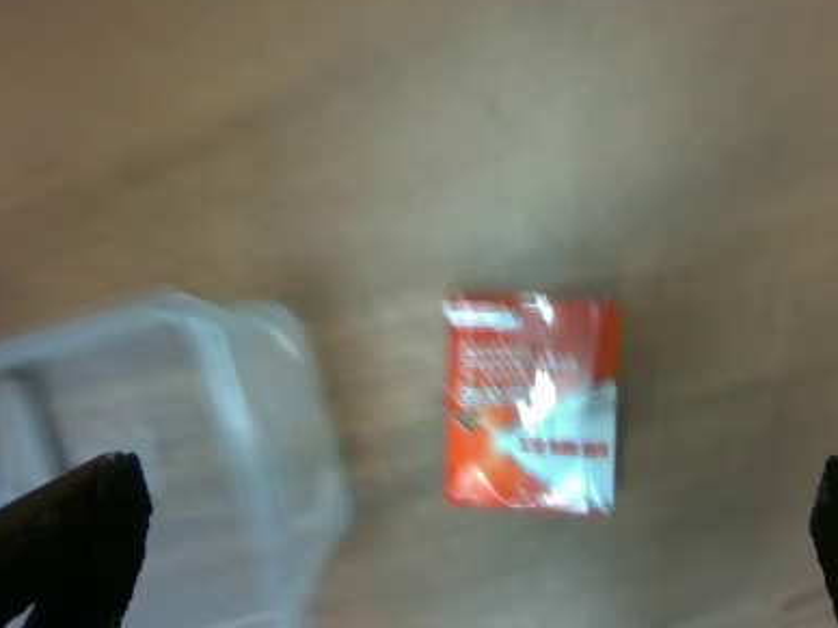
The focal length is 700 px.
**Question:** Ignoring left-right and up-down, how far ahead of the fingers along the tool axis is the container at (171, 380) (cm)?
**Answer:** roughly 20.8 centimetres

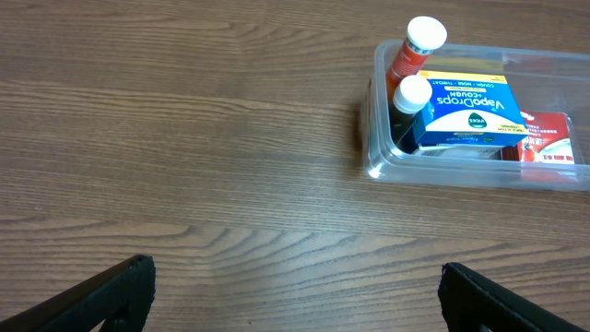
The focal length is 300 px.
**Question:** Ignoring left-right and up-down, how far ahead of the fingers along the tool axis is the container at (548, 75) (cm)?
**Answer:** roughly 27.8 centimetres

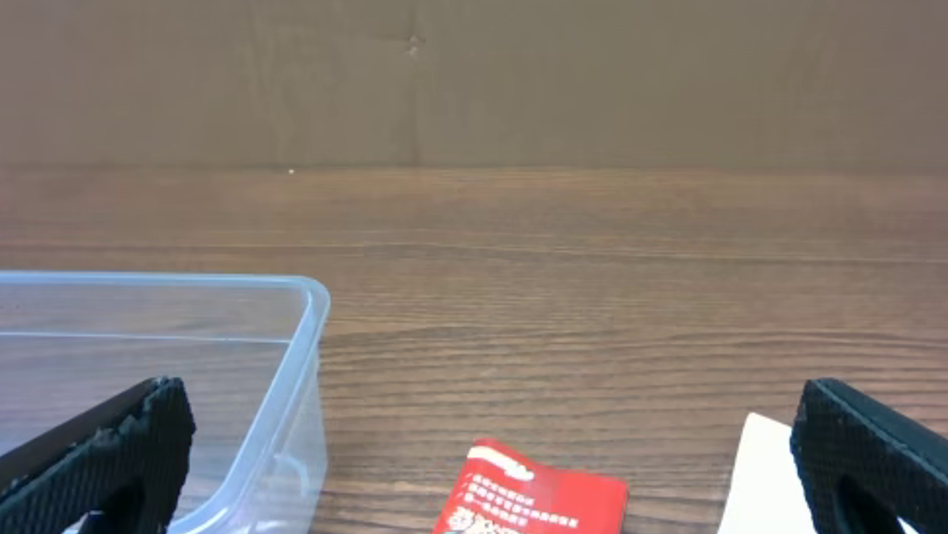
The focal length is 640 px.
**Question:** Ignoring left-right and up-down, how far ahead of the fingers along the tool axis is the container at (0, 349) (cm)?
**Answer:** roughly 17.6 centimetres

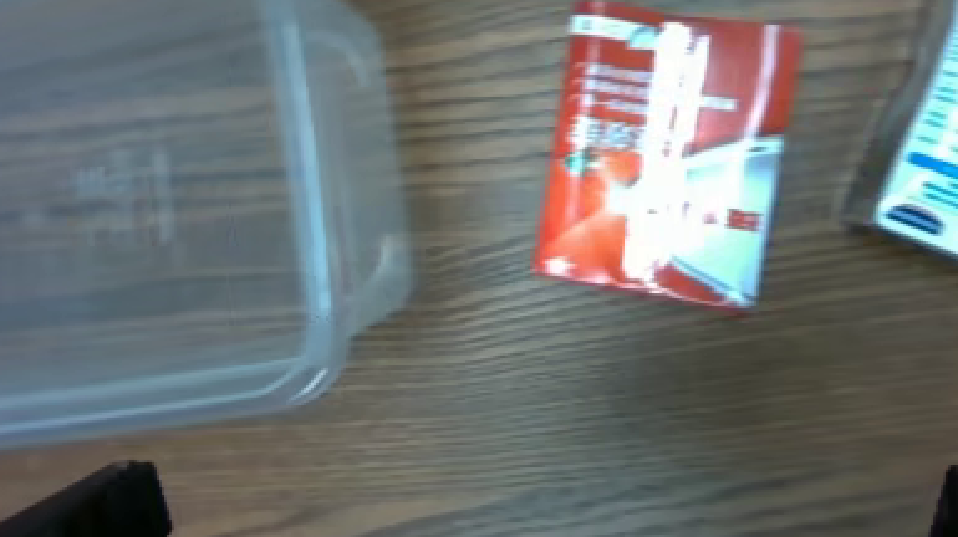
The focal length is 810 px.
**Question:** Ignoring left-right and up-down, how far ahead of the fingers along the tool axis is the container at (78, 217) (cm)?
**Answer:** roughly 21.2 centimetres

